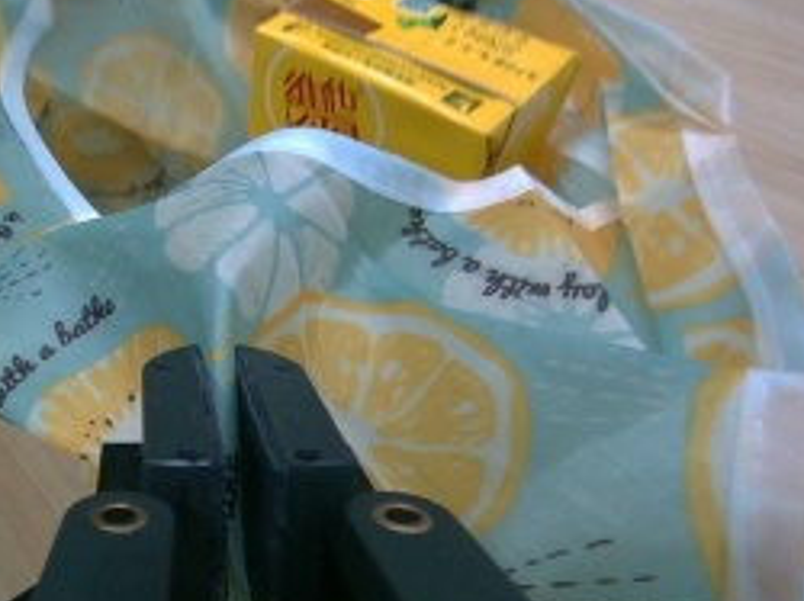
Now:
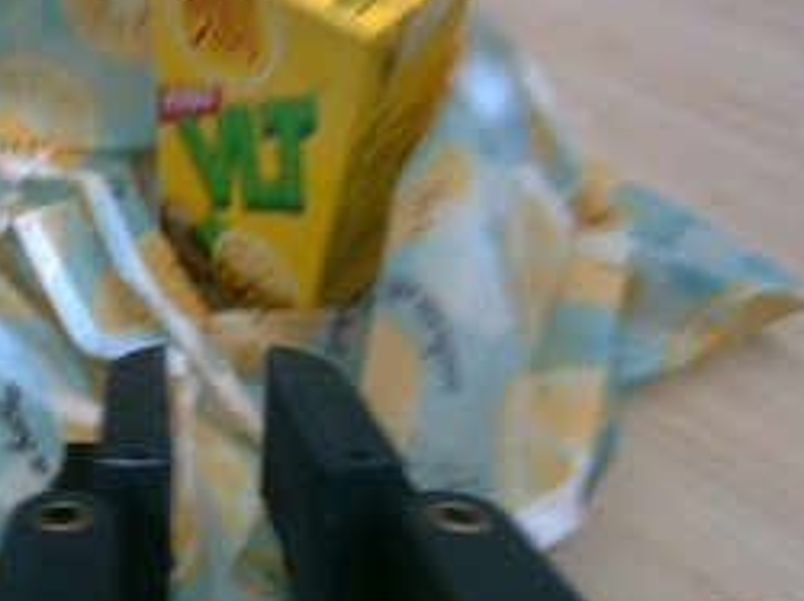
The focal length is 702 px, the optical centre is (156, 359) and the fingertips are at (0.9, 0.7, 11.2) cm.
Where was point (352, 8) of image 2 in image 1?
[459, 107]
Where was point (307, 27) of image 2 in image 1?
[415, 117]
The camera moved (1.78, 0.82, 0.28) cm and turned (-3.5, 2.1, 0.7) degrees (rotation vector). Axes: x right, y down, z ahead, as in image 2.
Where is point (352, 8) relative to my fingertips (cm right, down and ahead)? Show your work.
Match in image 1: (459, 107)
Lens distortion: small
Without the rotation = (459, 107) rotated by (3.5, -2.1, -0.7) degrees = (432, 58)
Disparity in x = 432 − 352 = 80 px
Pixels from centre = 432 − 156 = 276 px
Depth = (focal length × move right − pixels from centre × move ahead) ÷ disparity = (702 × 1.78 − 276 × 0.28) ÷ 80 = (1249.56 − 77.28) ÷ 80 = 1172.28 ÷ 80 = 14.7 cm
Right of the camera = (x − centre x) × depth ÷ focal length = (352 − 156) × 14.7 ÷ 702 = 4.1 cm
Down from the camera = (y − centre y) × depth ÷ focal length = (8 − 359) × 14.7 ÷ 702 = -7.3 cm
Offset = (right, down, depth) − fingertips = (4.1, -7.3, 14.7) − (0.9, 0.7, 11.2) = (3.2, -8.0, 3.5) cm
Between the fingers? no
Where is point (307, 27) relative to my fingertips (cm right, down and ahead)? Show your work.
Match in image 1: (415, 117)
Lens distortion: small
Without the rotation = (415, 117) rotated by (3.5, -2.1, -0.7) degrees = (389, 68)
Disparity in x = 389 − 307 = 82 px
Pixels from centre = 389 − 156 = 233 px
Depth = (focal length × move right − pixels from centre × move ahead) ÷ disparity = (702 × 1.78 − 233 × 0.28) ÷ 82 = (1249.56 − 65.24) ÷ 82 = 1184.32 ÷ 82 = 14.4 cm
Right of the camera = (x − centre x) × depth ÷ focal length = (307 − 156) × 14.4 ÷ 702 = 3.1 cm
Down from the camera = (y − centre y) × depth ÷ focal length = (27 − 359) × 14.4 ÷ 702 = -6.8 cm
Offset = (right, down, depth) − fingertips = (3.1, -6.8, 14.4) − (0.9, 0.7, 11.2) = (2.2, -7.5, 3.2) cm
Between the fingers? no
